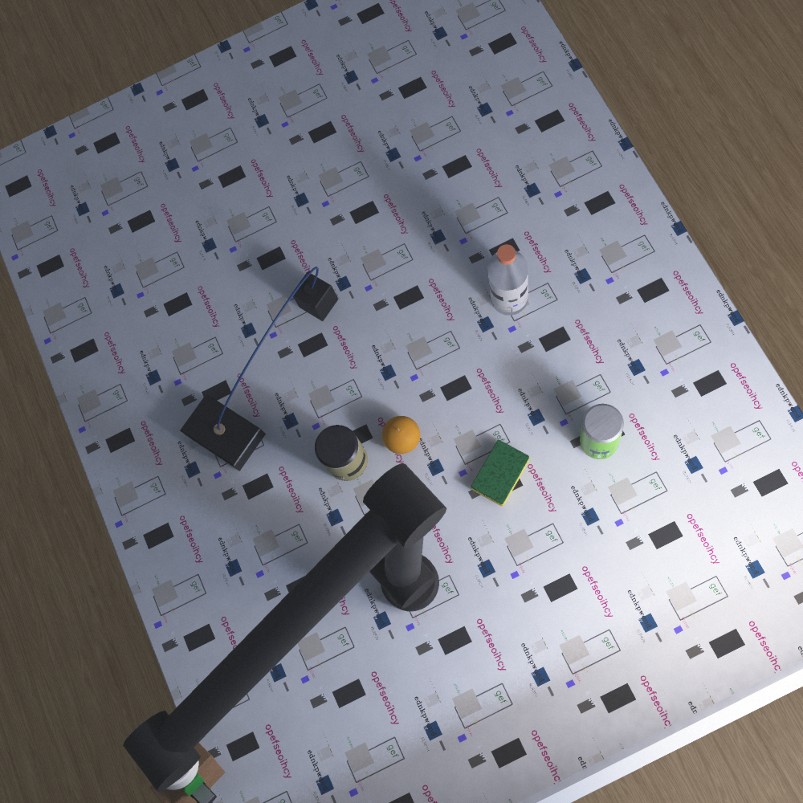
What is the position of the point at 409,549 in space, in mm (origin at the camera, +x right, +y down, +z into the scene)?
(12, 202, 1448)

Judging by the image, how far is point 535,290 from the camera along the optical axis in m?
1.914

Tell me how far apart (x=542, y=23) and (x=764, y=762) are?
5.456 feet

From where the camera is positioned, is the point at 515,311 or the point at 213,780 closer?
the point at 213,780

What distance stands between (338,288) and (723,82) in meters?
1.483

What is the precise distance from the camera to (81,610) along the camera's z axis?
267.2 cm

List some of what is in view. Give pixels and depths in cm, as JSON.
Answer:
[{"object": "sponge", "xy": [500, 473], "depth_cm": 180.1}]

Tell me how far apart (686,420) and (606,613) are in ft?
1.168

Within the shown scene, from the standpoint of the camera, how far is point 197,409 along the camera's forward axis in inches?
74.30

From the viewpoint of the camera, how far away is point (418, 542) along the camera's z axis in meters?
1.440

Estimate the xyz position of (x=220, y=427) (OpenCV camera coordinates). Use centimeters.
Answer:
(-31.8, 4.6, 186.7)

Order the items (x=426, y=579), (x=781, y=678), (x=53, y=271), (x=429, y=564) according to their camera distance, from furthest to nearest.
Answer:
(x=53, y=271) > (x=429, y=564) > (x=426, y=579) > (x=781, y=678)

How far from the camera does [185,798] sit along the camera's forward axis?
5.450ft

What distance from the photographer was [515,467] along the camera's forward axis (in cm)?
180.1

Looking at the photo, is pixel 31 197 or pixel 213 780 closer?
pixel 213 780

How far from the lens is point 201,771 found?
5.427 ft

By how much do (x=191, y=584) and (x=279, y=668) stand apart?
0.213 meters

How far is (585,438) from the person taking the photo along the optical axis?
173.2 cm
